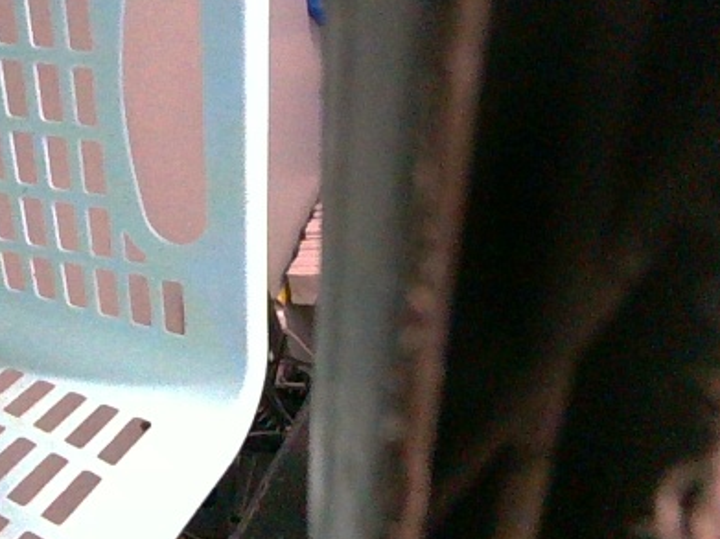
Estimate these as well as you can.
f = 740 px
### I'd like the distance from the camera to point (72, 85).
25.2 centimetres

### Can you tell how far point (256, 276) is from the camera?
26.5 centimetres

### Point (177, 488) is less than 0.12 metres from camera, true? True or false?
false

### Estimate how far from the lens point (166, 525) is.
23.9 centimetres

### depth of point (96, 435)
26.4 centimetres

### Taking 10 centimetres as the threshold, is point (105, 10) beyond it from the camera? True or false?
true

